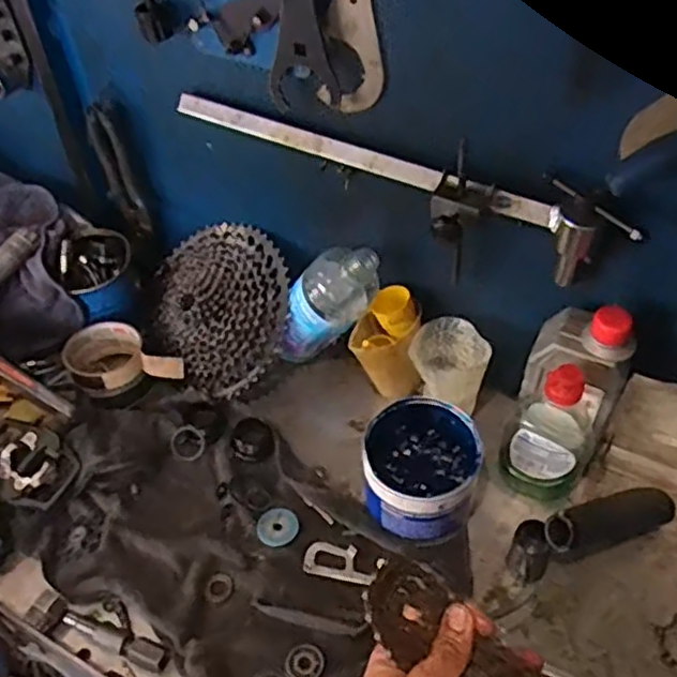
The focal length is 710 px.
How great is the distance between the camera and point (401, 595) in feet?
1.540

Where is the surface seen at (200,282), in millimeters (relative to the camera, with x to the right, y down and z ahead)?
(-147, -60, 762)

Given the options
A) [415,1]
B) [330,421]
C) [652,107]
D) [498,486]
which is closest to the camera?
[652,107]

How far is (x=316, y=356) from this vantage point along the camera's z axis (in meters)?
0.793

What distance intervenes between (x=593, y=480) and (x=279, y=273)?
0.372 m

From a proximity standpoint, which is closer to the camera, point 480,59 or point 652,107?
point 652,107

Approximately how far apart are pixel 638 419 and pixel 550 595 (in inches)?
7.14

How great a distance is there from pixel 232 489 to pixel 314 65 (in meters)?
0.386

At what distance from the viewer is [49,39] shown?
0.742 m

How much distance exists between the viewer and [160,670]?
57.0 cm

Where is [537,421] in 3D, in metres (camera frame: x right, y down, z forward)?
(0.172, 0.072, 0.617)

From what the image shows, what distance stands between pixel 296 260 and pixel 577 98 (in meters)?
0.318

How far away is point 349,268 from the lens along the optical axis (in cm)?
67.4

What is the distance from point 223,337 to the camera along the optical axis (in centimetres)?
73.9

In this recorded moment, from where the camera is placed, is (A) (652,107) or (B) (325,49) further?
(B) (325,49)

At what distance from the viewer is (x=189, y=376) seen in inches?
29.86

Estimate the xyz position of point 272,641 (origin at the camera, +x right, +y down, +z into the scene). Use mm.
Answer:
(-54, 248, 583)

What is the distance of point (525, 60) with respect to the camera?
52.1cm

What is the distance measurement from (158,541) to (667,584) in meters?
0.449

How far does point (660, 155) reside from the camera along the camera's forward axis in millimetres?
455

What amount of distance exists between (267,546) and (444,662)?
0.237 m

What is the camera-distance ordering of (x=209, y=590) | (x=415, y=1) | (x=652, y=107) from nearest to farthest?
(x=652, y=107)
(x=415, y=1)
(x=209, y=590)

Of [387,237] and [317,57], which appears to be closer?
[317,57]
